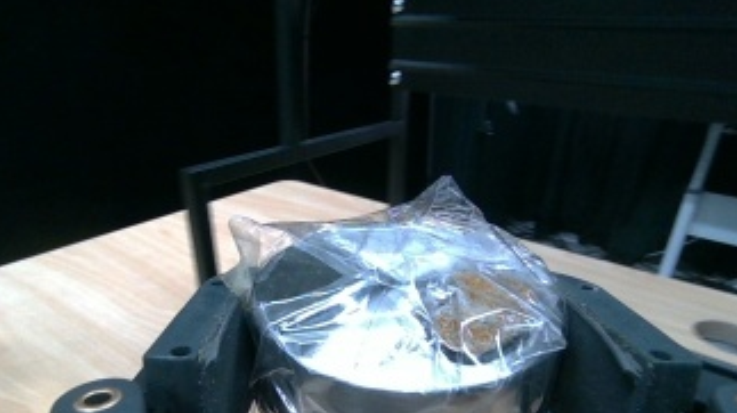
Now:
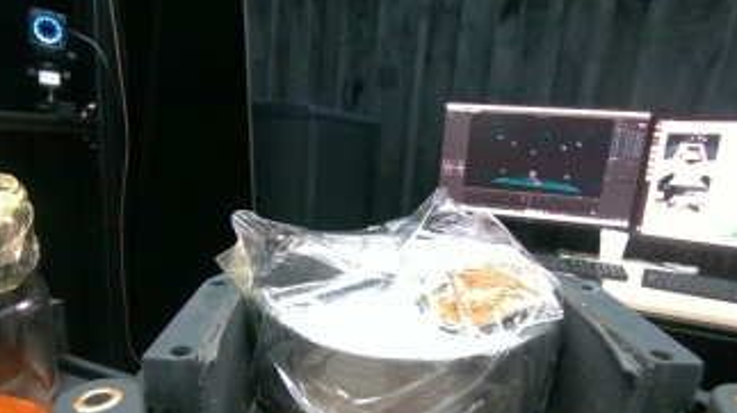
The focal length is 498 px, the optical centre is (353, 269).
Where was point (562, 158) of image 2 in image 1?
out of view
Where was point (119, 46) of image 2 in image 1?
out of view
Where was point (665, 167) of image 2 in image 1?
out of view
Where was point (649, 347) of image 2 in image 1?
on the gripper
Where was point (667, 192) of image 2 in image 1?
out of view
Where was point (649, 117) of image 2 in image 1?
out of view
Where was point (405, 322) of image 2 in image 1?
moved
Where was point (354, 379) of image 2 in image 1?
moved
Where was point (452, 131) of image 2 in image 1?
out of view
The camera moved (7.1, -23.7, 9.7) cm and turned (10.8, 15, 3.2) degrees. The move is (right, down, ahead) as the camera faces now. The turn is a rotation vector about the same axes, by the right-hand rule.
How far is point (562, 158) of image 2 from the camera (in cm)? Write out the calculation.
Match in image 1: out of view, so can't triangulate
Depth ≈ 167.0 cm
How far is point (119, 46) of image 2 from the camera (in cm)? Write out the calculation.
Match in image 1: out of view, so can't triangulate
Depth ≈ 123.0 cm
